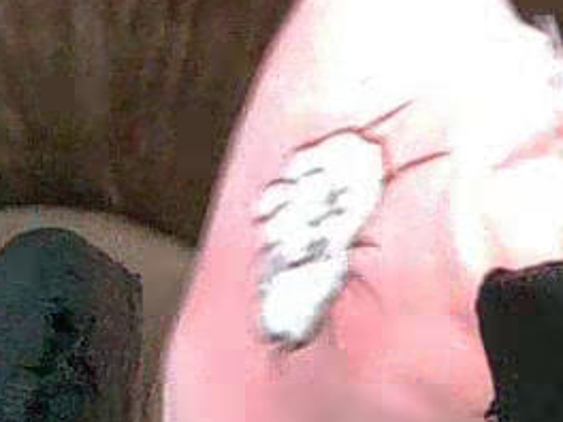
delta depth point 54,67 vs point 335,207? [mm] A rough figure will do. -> Estimated 447 millimeters.
